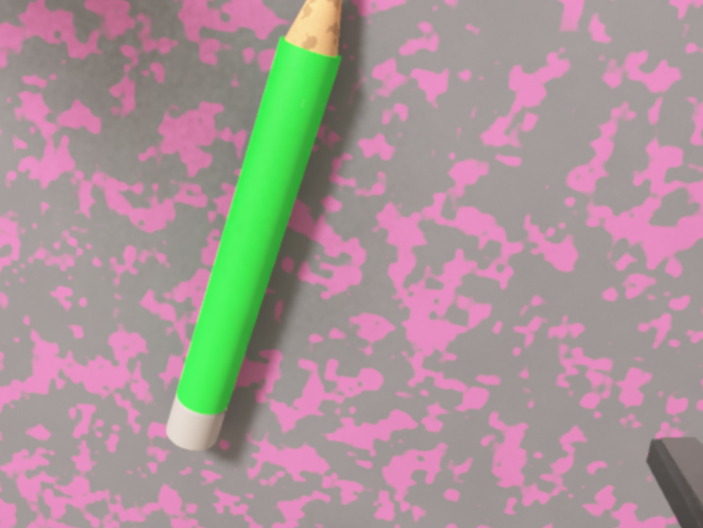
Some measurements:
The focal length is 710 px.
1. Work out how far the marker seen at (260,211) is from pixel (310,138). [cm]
Around 2.0cm, point to point.
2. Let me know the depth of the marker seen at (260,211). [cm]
It's roughly 16.4cm from the lens.
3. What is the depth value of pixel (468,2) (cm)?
Pixel (468,2) sits about 15.7cm away.
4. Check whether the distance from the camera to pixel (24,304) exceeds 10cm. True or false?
True
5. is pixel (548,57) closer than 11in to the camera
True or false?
True
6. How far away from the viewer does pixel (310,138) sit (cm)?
Close to 16.0cm.
